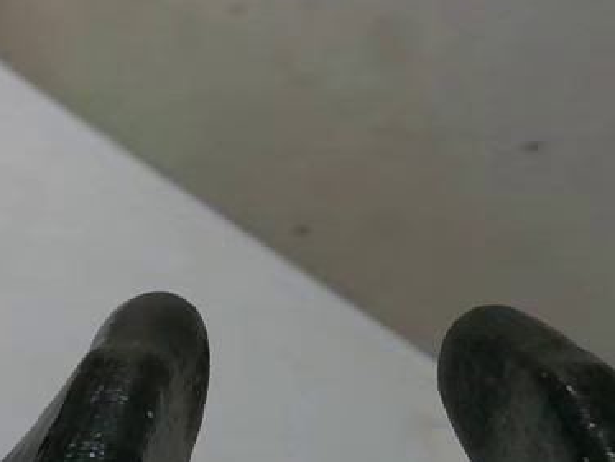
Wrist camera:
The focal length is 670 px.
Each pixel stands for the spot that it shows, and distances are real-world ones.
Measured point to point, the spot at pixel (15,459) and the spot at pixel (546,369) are 5.8 cm apart.
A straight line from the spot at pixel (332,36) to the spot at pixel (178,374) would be 73.7 cm long.
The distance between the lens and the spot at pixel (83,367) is 7.2 cm.
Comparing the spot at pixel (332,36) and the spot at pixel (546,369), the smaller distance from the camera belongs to the spot at pixel (546,369).
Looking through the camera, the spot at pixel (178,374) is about 7.8 cm away.
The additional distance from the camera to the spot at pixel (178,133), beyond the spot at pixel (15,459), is 77.0 cm.
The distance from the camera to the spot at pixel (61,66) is 93.2 cm.
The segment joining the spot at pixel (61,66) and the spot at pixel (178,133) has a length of 23.7 cm.
